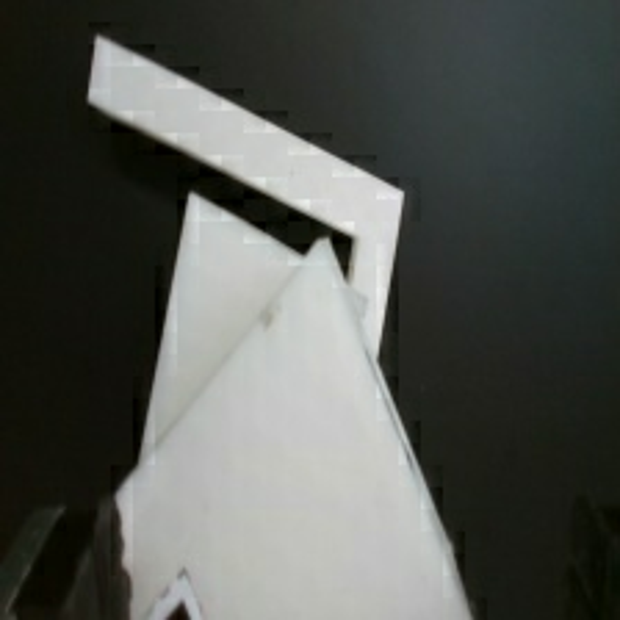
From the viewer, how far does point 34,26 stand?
10.08 inches

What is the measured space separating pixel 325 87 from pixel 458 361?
0.408 feet

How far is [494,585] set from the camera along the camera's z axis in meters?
0.275

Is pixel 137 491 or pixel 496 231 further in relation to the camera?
pixel 496 231

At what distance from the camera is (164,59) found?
25.9cm

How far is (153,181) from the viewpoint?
0.261m

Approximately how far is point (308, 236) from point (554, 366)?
0.158 meters

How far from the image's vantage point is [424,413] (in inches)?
10.64

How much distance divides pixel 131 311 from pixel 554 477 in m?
0.266

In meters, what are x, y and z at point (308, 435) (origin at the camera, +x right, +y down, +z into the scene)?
(-0.001, 0.015, 0.090)

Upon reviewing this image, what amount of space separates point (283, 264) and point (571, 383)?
220 mm

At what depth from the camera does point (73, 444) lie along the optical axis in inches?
10.45

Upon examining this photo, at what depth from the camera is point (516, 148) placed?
0.873ft

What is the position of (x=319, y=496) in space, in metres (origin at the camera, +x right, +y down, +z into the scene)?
(0.001, 0.022, 0.090)

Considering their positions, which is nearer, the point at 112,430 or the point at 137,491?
the point at 137,491

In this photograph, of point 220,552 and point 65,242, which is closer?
point 220,552

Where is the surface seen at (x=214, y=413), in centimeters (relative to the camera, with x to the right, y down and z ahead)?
(-2.1, 1.3, 9.2)

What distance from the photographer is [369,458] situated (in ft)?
0.291

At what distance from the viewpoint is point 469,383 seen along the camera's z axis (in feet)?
0.887
